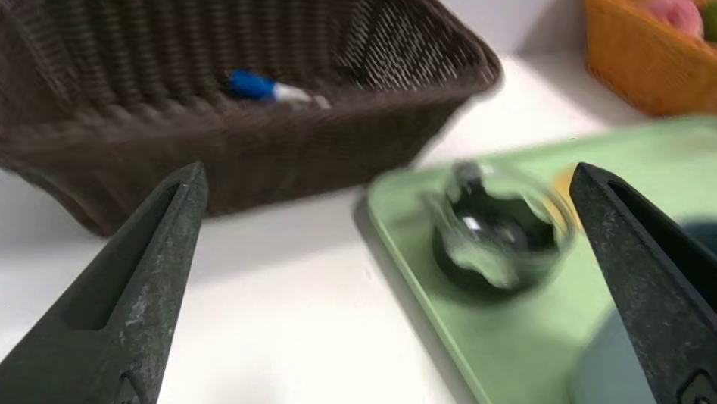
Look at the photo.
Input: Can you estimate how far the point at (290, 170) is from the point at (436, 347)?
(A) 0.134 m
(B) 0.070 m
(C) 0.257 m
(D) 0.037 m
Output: A
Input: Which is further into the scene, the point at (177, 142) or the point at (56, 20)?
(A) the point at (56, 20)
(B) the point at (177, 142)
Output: A
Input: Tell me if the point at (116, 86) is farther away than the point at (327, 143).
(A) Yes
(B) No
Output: A
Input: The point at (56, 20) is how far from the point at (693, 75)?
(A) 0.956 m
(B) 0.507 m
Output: B
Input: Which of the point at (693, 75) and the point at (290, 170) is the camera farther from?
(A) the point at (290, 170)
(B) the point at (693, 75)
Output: B
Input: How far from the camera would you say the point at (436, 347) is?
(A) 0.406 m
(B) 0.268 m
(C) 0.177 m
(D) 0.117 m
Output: B
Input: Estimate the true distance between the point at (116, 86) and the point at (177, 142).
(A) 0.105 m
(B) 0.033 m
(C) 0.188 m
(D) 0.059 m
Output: C
